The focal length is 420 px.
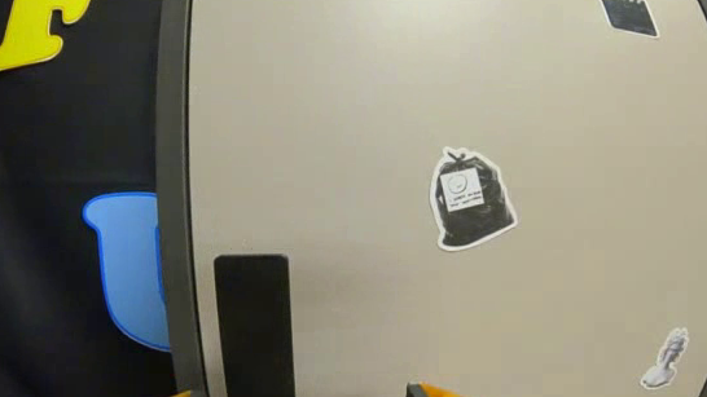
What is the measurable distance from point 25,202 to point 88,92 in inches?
9.75

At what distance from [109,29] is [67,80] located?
0.416 feet

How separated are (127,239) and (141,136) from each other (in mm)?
192

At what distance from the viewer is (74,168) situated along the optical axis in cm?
59.2

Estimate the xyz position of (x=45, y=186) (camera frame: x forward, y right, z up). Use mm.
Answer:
(582, -516, 29)

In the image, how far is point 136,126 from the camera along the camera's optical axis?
0.608 meters

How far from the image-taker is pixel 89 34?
588mm

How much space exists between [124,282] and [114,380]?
219mm

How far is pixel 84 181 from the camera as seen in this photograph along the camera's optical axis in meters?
0.595

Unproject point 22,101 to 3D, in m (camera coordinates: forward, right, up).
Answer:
(0.569, -0.579, 0.210)

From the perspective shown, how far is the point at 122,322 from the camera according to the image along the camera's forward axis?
0.596 m

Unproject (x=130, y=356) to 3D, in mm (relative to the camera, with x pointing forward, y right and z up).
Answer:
(601, -373, -308)

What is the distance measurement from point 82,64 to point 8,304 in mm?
515

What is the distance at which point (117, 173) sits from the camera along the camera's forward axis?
604 millimetres

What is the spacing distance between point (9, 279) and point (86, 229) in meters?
0.201

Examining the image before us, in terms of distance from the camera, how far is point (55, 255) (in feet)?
1.916

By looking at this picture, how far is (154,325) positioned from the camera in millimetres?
598

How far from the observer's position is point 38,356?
1.837 feet
